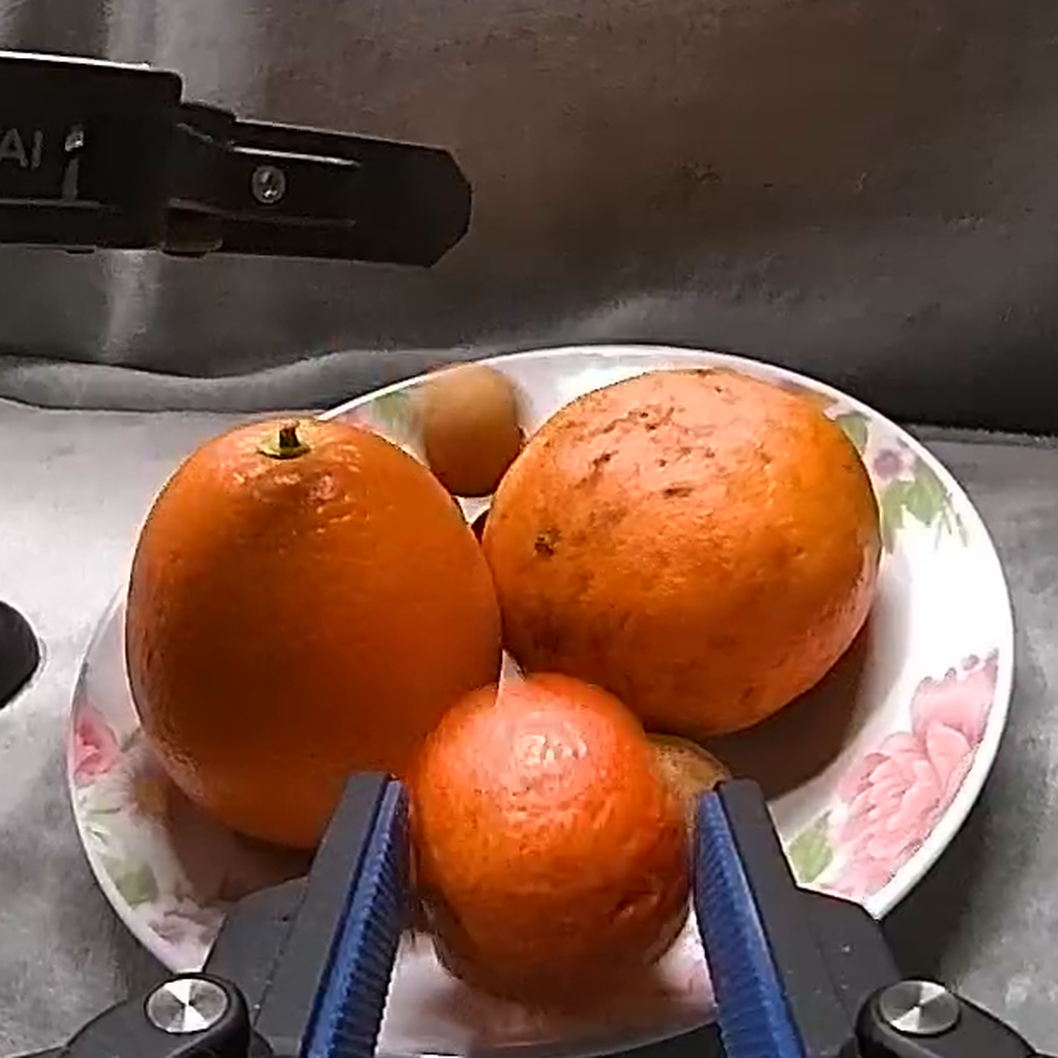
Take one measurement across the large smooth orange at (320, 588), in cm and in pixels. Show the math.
Real size ≈ 6.3 cm
Opposite edges: (156, 753), (433, 477)
Apparent size = √((433 - 156)² + (753 - 477)²) = 391 px
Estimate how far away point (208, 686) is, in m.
0.150
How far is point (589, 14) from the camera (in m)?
0.225
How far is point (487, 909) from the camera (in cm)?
12.1
